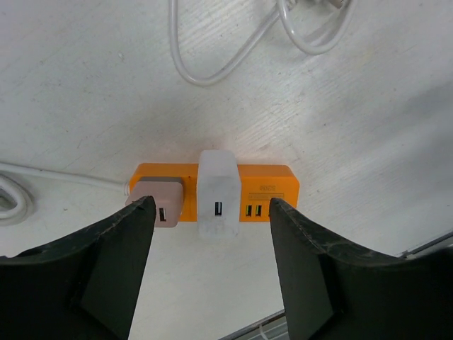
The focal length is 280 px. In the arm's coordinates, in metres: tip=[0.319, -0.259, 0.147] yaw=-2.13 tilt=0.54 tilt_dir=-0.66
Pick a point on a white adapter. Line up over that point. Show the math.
White adapter: pixel (219, 180)
Spot straight below the gripper: (209, 169)
Gap right in the image ≈ 0.007 m
Gap up in the image ≈ -0.005 m
Image right, in the arm's axes = (cos(yaw), sin(yaw)) = (cos(-2.13), sin(-2.13)) = (-0.531, -0.848)
Image up, in the arm's axes = (-sin(yaw), cos(yaw)) = (0.848, -0.531)
Move = gap right × image right + gap up × image up = 0.007 × (-0.531, -0.848) + (-0.005) × (0.848, -0.531) = (-0.008, -0.003) m
Goal = tip + move = (0.319, -0.259) + (-0.008, -0.003) = (0.311, -0.262) m
Distance to move = √((-0.008)² + (-0.003)²) = 0.009 m
Lined up before moving (within 0.02 m)? 0.009 < 0.02, so yes
